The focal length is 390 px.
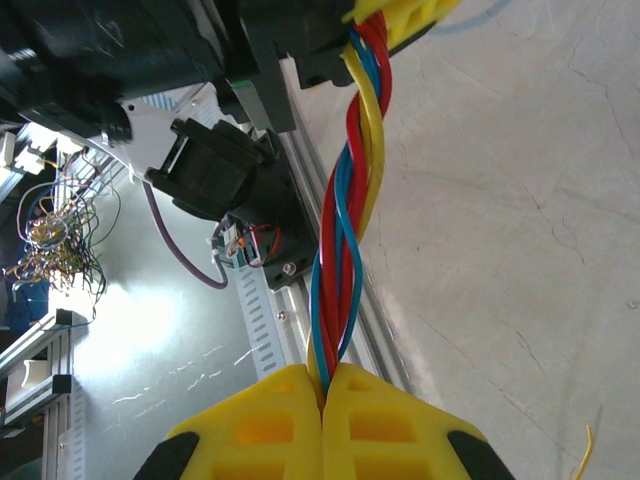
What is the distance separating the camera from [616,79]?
29.0cm

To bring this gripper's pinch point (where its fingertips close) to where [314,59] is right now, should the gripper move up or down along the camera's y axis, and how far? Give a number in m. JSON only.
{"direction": "up", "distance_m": 0.084}

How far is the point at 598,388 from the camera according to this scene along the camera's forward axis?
0.814ft

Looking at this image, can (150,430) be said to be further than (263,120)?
Yes

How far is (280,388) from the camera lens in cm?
8.0

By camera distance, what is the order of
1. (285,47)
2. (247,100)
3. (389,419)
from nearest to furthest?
(389,419)
(285,47)
(247,100)

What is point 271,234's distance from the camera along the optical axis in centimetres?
44.0

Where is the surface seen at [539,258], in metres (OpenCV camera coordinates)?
(0.165, 0.013, 0.288)

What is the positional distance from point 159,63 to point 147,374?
1.662 ft

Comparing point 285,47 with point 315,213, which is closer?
point 285,47

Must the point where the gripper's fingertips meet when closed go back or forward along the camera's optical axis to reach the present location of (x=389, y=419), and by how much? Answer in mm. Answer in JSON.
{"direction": "back", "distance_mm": 21}

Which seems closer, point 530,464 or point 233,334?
point 530,464

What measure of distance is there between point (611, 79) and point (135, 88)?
0.338 meters

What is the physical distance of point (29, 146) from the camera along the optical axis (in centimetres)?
103.9

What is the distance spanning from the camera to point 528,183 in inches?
12.06

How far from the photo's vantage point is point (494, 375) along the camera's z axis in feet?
0.931

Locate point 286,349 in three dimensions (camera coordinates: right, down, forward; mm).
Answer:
(-29, 109, 397)

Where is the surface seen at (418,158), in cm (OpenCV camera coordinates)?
(9.7, -7.8, 37.0)

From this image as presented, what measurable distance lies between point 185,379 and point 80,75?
1.432 ft

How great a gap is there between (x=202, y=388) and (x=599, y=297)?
39.5 cm

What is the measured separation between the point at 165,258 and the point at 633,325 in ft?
1.724

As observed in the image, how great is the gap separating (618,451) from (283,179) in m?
0.363

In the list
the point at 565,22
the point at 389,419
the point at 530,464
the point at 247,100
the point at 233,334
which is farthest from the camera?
the point at 233,334

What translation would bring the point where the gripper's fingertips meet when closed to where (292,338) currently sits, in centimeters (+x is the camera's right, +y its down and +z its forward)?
(-2.5, 6.3, 30.4)

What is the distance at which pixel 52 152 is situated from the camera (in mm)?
1063

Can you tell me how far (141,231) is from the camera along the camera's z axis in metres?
0.624

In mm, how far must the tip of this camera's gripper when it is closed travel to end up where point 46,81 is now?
101
